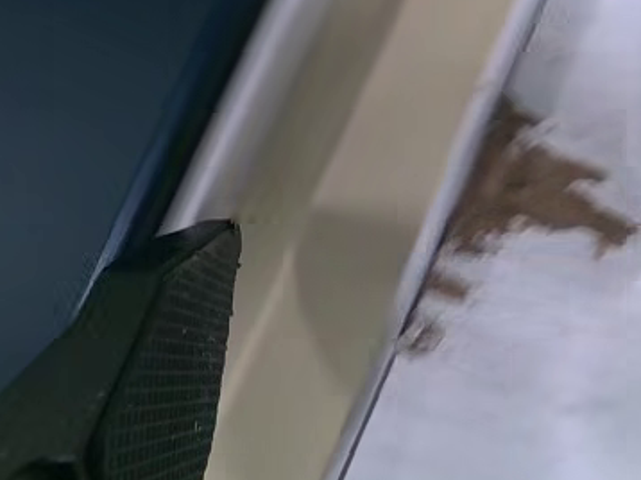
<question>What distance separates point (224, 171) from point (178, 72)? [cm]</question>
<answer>Approximately 1.6 centimeters.</answer>
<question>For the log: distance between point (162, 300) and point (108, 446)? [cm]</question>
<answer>Approximately 1.8 centimeters.</answer>
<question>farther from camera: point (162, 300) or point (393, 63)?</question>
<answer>Point (393, 63).</answer>
